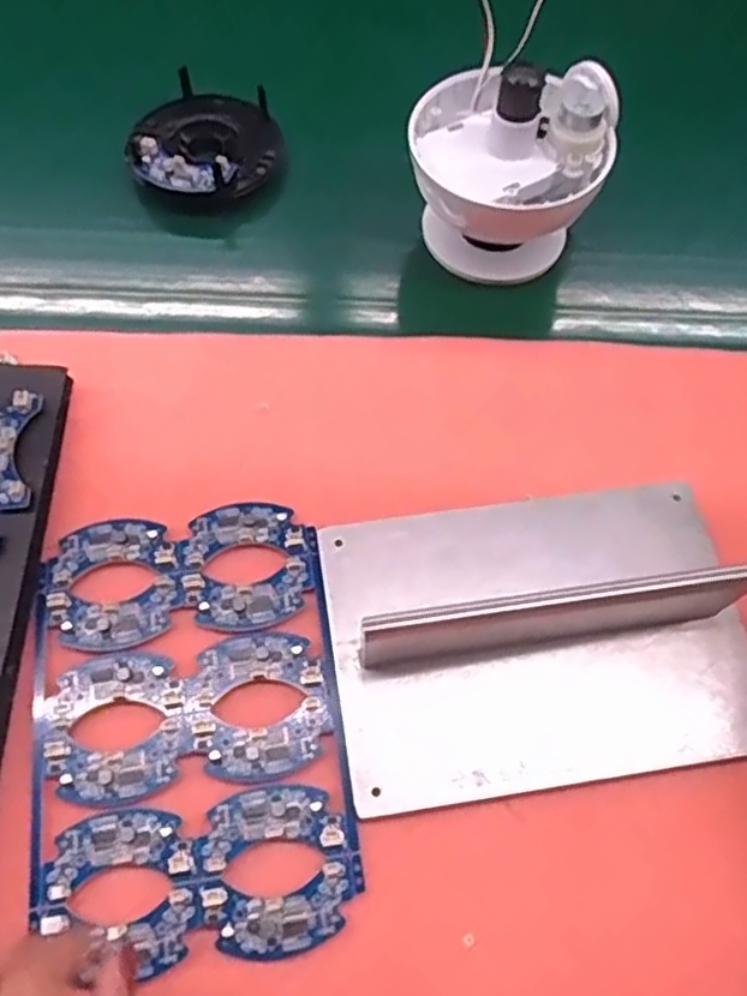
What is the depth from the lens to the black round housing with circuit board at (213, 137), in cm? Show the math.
Edge pixels: (126, 141), (283, 141)
Physical size across the view ≈ 10.7 cm
Size in pixels = 283 - 126 = 157 px
Focal length ≈ 780 px
Depth = focal length × physical size / size in pixels = 780 × 10.7 / 157 = 53.2 cm
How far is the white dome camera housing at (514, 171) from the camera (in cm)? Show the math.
Edge pixels: (519, 59), (518, 284)
Physical size across the view ≈ 13.4 cm
Size in pixels = √((519 - 518)² + (284 - 59)²) = 225 px
Depth = focal length × physical size / size in pixels = 780 × 13.4 / 225 = 46.5 cm
